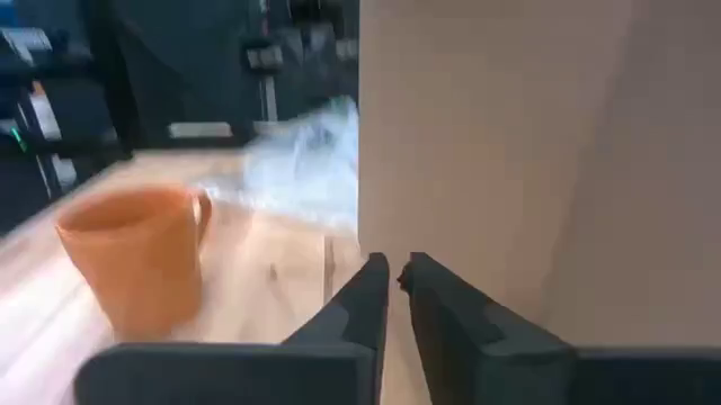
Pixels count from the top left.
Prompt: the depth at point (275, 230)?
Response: 15.5 inches

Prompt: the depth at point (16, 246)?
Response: 14.3 inches

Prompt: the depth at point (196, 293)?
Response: 11.7 inches

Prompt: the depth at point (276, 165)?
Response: 21.6 inches

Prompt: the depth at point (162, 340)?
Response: 10.3 inches

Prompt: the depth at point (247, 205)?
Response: 17.5 inches

